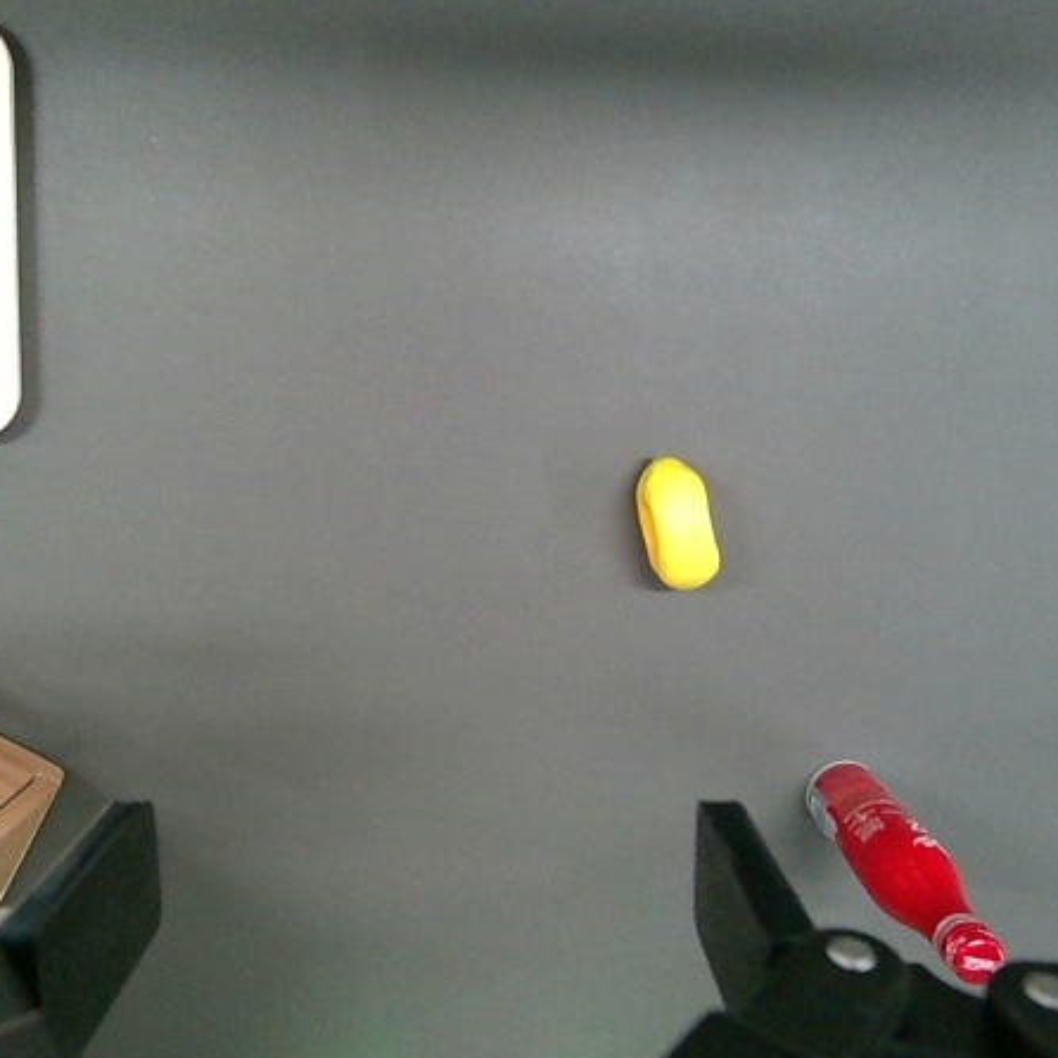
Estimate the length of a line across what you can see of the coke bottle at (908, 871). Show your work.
Actual size ≈ 4.9 cm
Edge pixels: (874, 903), (937, 845)
Size in pixels = √((937 − 874)² + (903 − 845)²) = 86 px
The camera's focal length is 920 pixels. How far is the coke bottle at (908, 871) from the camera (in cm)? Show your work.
Distance = focal length × actual size ÷ size in pixels = 920 × 4.9 ÷ 86 = 52.4 cm
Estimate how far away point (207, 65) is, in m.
0.564
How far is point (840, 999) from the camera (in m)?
0.088
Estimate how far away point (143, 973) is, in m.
0.657
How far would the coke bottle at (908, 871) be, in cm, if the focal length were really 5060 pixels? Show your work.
Distance = focal length × actual size ÷ size in pixels = 5060 × 4.9 ÷ 86 = 288.3 cm
